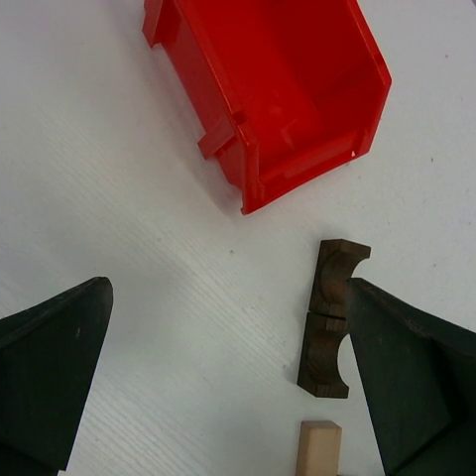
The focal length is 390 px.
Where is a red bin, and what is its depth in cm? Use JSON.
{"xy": [269, 79], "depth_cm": 31.3}
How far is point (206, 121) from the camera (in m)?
0.279
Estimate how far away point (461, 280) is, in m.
0.381
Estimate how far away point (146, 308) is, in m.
0.271
